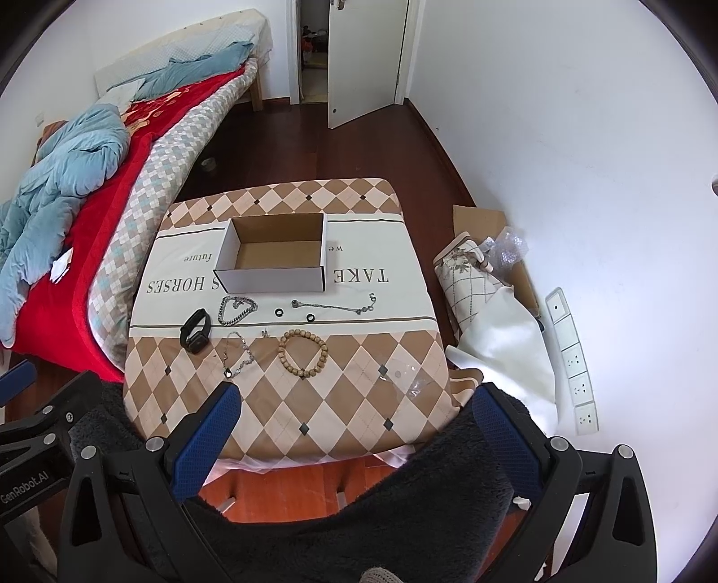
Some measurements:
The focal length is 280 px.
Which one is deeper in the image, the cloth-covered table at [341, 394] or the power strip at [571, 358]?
That's the power strip.

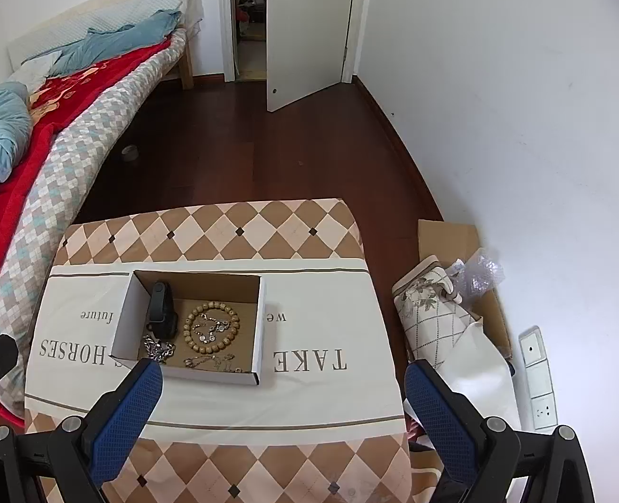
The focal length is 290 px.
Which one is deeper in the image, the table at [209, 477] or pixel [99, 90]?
That's pixel [99, 90].

